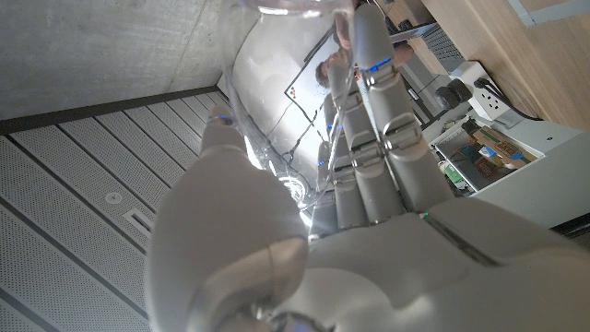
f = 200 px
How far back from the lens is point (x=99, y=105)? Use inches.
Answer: 56.3
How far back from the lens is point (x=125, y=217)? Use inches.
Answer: 46.0
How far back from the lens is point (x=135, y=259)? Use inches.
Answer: 42.7
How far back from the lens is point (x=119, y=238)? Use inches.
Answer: 43.0
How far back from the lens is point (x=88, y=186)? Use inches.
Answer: 44.6
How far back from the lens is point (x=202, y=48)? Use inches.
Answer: 74.8
